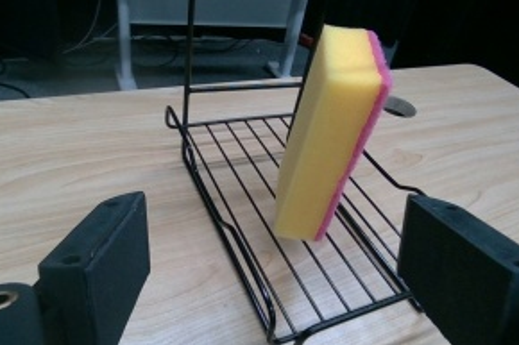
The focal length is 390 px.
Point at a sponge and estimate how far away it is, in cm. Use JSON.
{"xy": [348, 81], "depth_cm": 17.3}
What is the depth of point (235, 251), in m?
0.274
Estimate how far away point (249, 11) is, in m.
1.667
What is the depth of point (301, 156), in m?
0.202
